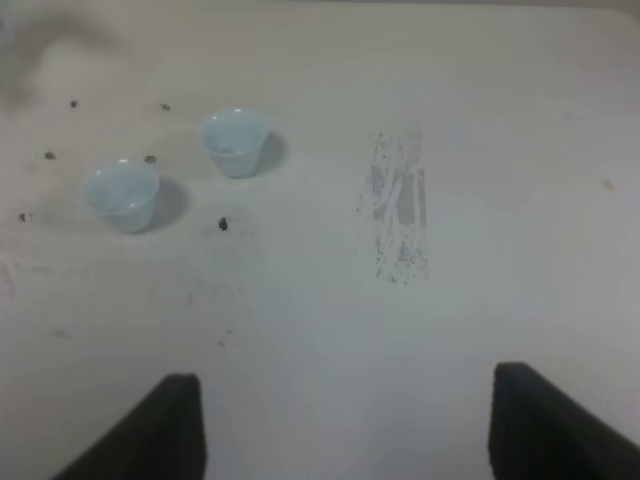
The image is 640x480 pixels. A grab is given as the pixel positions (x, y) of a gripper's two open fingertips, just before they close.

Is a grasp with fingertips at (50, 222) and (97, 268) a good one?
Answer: No

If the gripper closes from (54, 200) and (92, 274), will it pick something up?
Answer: No

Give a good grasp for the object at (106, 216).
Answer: [[76, 225], [178, 194]]

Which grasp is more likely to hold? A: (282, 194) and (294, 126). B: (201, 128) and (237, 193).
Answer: B

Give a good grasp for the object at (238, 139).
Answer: [[188, 159], [282, 148]]

